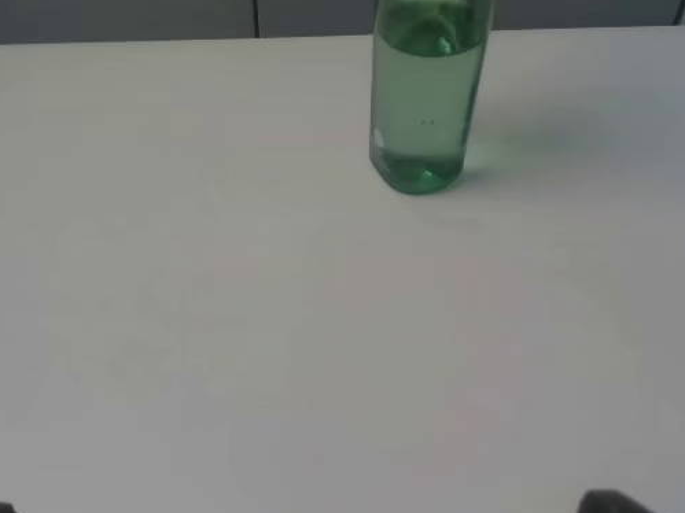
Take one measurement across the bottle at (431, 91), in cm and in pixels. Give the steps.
Actual size ≈ 6.2 cm
Edges: (370, 87), (474, 95)
Size in pixels = √((474 − 370)² + (95 − 87)²) = 104 px
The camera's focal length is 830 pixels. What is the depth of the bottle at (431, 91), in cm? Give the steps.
Depth = focal length × actual size / size in pixels = 830 × 6.2 / 104 = 49.5 cm
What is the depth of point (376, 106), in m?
0.521
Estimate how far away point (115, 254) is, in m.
0.521
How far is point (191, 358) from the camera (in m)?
0.470
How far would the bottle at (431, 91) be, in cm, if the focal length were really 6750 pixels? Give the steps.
Depth = focal length × actual size / size in pixels = 6750 × 6.2 / 104 = 402.4 cm
